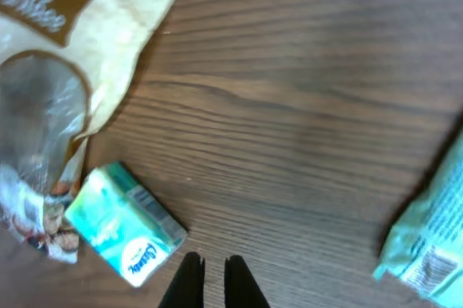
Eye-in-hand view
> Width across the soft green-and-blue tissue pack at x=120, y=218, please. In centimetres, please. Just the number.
7.5
